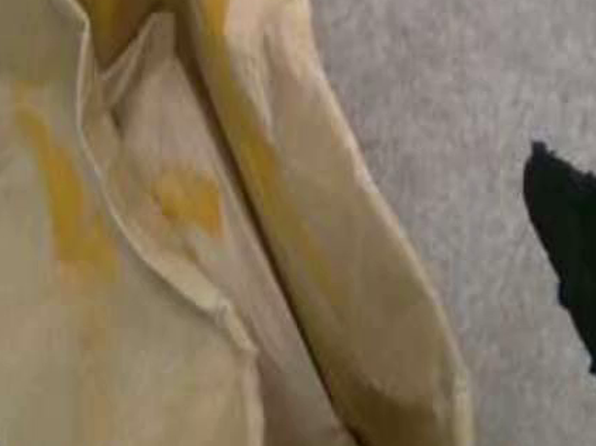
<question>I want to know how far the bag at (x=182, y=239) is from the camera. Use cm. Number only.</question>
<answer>18.6</answer>
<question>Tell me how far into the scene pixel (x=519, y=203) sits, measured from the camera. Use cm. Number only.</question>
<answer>21.4</answer>
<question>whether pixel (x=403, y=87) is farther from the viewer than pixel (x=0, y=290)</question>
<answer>Yes.</answer>
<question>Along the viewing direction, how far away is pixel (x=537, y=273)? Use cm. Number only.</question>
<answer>20.6</answer>
